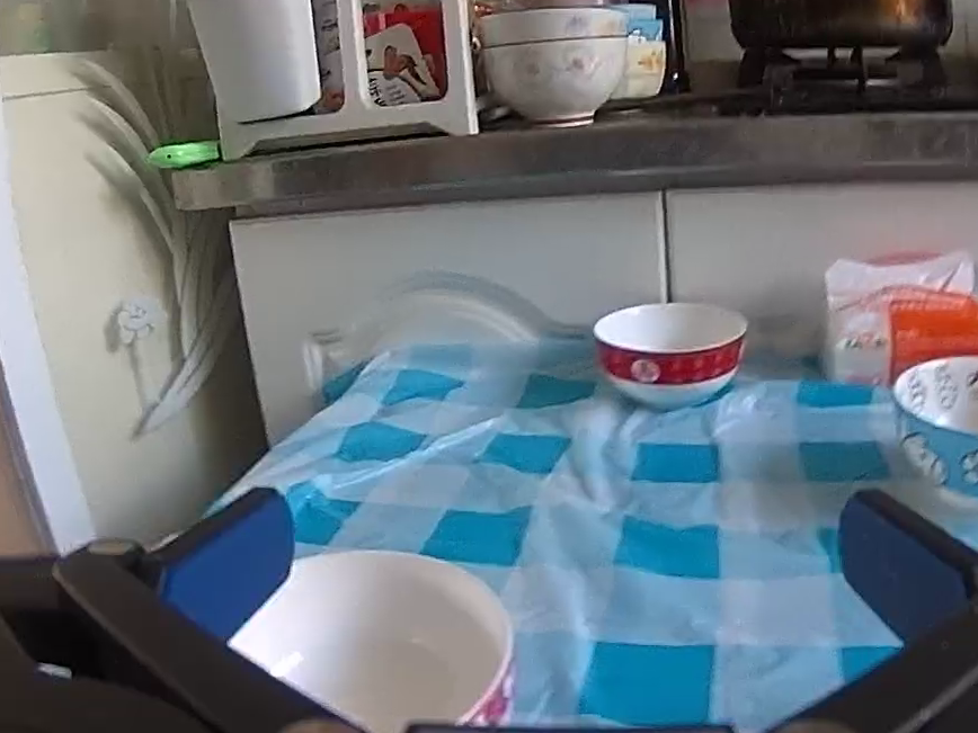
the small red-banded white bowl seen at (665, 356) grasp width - 98 mm
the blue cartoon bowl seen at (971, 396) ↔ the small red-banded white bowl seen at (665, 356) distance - 202 mm
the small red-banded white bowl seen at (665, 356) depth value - 556 mm
